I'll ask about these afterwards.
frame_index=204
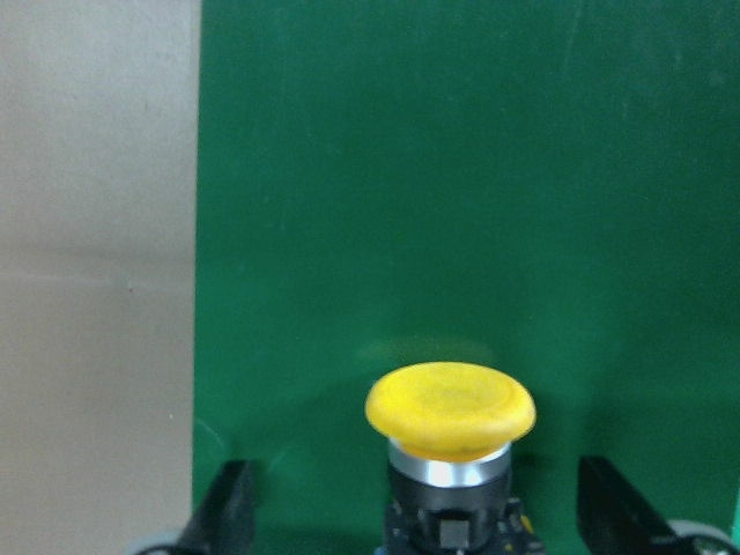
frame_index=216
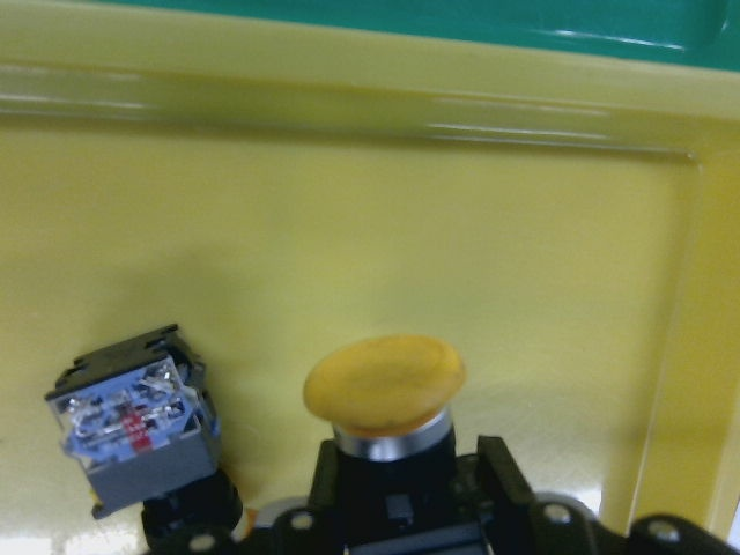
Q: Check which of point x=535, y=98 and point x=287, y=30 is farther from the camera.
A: Point x=535, y=98 is further away.
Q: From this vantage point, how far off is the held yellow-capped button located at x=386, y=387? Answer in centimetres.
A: 15 centimetres from the camera.
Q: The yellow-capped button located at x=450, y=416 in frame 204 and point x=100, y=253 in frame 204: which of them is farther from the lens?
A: Farther: point x=100, y=253 in frame 204
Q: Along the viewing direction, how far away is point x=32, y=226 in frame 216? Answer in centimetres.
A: It's about 15 centimetres away.
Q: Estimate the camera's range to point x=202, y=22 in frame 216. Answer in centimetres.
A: It's about 13 centimetres away.
